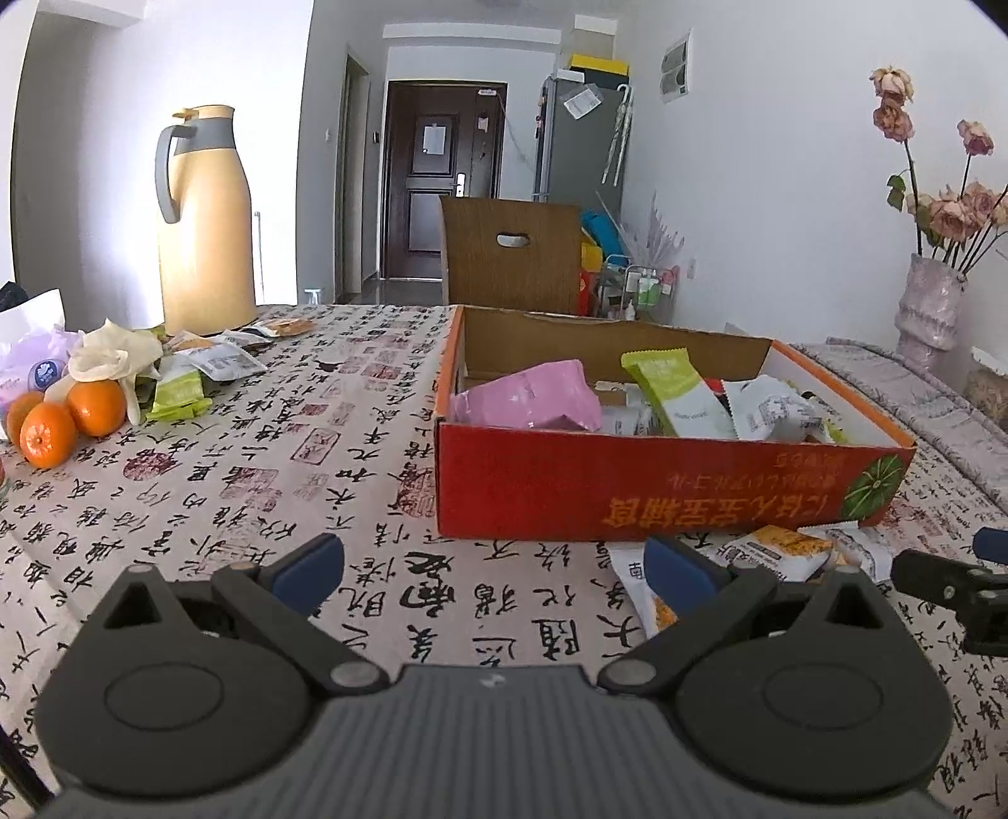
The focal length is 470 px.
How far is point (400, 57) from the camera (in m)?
3.521
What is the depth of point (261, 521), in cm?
23.7
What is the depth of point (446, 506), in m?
0.231
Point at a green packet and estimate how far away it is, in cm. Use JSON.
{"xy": [687, 407], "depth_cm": 28.6}
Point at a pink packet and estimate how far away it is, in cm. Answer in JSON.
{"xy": [547, 396], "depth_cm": 26.8}
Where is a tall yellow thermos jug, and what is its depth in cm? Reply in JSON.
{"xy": [205, 231], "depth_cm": 46.7}
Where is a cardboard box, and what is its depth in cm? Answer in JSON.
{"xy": [505, 484], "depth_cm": 22.4}
